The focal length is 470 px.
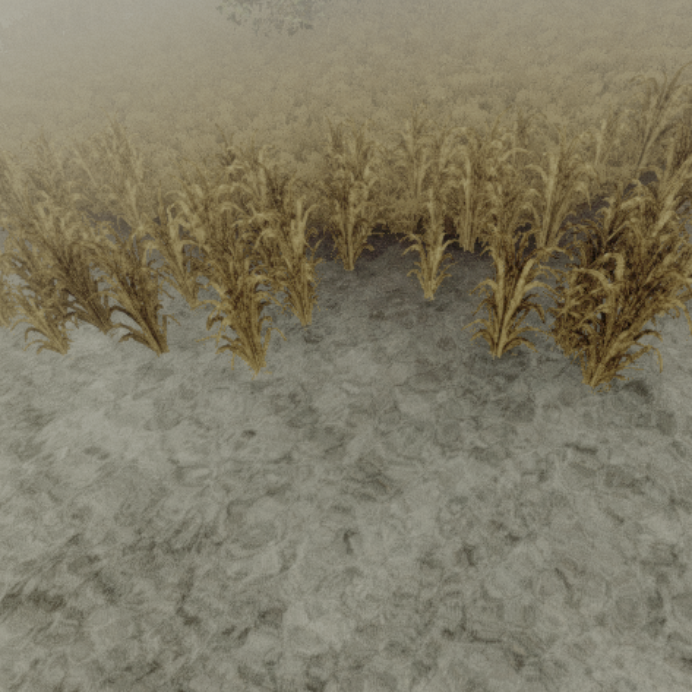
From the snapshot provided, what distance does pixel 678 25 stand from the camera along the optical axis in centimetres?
1364

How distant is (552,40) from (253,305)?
551 inches

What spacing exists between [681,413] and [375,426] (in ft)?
10.7

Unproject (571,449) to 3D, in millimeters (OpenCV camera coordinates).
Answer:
(2322, 1046, 5142)

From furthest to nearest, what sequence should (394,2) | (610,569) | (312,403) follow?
(394,2), (312,403), (610,569)

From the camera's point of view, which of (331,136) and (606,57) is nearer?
(331,136)

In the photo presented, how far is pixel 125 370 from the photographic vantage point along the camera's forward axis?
252 inches

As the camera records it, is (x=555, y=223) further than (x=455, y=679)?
Yes

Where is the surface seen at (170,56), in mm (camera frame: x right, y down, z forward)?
(-7736, -12754, 18995)

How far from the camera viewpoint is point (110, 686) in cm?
402

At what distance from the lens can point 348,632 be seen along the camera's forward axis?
4.17 m

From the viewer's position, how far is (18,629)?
14.3ft

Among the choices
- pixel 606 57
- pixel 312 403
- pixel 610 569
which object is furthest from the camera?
pixel 606 57

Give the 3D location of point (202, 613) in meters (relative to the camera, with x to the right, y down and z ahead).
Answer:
(-1.28, 2.34, 4.33)

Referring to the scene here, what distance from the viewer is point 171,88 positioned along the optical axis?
15.0 m

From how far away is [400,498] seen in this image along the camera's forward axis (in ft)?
16.1

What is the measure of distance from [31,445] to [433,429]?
15.9ft

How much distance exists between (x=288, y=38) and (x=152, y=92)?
6313 mm

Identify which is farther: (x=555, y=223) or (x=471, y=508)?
(x=555, y=223)

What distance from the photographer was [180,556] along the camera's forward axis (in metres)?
4.67

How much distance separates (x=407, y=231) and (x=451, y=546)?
5.10 meters

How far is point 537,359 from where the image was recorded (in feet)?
19.6

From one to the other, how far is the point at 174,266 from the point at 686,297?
261 inches
